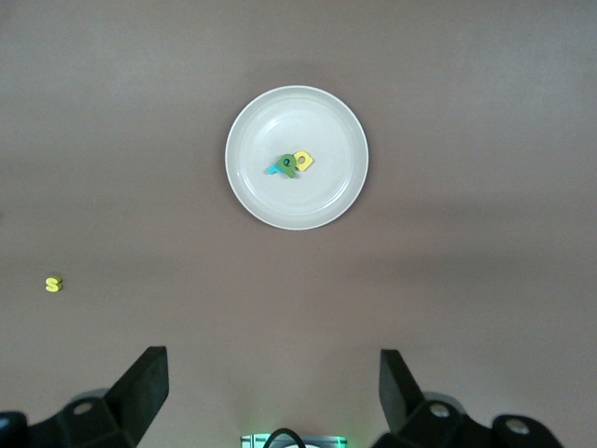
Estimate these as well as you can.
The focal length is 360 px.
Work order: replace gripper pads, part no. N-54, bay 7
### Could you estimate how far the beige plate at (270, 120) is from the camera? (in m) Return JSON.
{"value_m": 0.505}

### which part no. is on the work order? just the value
N-54

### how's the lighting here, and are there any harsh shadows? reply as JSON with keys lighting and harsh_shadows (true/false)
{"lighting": "dim and diffuse", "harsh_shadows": false}

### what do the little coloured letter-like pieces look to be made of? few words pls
plastic or foam, by the look

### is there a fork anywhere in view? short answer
no, none visible

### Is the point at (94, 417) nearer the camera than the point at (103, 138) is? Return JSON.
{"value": true}

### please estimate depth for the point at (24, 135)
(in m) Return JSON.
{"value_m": 0.519}

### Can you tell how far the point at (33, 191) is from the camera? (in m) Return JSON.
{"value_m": 0.542}

